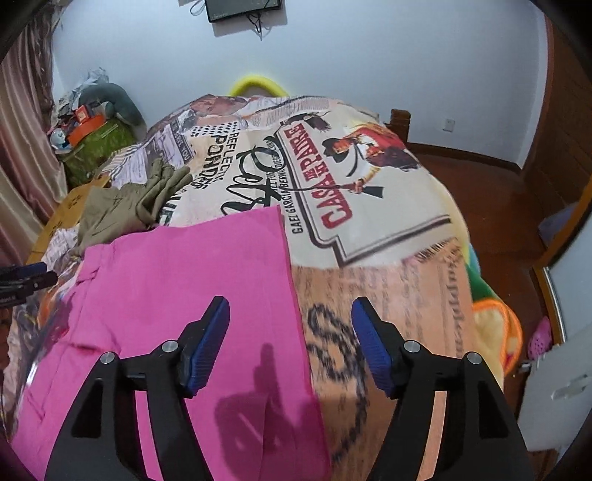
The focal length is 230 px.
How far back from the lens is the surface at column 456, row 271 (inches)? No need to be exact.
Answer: It's about 7 inches away.
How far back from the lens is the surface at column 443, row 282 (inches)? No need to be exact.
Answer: It's about 7 inches away.
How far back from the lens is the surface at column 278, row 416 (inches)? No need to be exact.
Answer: It's about 5 inches away.
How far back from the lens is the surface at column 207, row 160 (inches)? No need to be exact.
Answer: It's about 17 inches away.
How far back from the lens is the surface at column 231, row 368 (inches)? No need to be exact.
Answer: It's about 6 inches away.
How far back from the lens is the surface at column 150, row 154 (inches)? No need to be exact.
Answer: It's about 20 inches away.
